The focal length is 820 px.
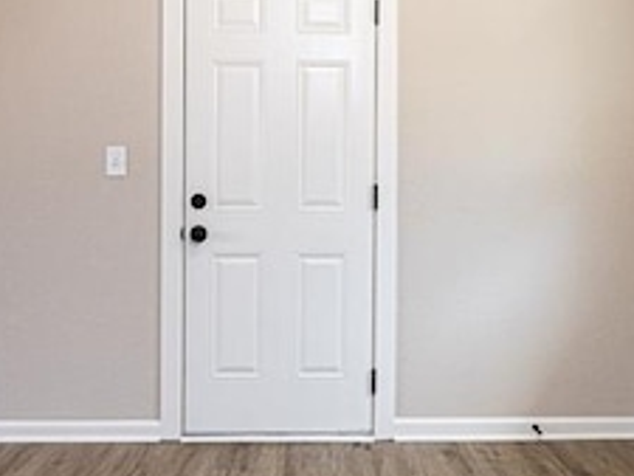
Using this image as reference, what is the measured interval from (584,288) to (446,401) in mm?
781

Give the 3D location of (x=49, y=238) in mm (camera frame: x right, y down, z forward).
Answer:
(-1132, -3, 3515)

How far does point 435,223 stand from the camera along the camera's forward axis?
3.54m

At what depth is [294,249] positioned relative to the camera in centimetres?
354

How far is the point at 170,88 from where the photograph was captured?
3470 mm

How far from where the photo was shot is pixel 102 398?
3.55m

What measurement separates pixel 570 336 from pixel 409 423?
80 centimetres

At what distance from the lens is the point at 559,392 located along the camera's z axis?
11.7 ft

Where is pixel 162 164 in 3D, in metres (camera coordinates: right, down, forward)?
(-0.65, -0.31, 3.49)

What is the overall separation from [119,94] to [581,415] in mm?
2435

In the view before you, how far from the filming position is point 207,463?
3.27 meters

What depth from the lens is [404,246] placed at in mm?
3537

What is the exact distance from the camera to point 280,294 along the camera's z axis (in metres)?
3.55

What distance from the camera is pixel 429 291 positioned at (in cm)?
355

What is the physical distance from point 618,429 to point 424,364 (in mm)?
898

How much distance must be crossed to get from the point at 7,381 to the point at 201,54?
1.62 metres

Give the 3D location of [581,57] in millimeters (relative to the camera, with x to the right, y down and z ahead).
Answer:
(1161, -789, 3505)

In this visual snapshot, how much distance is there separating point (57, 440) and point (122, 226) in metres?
0.95
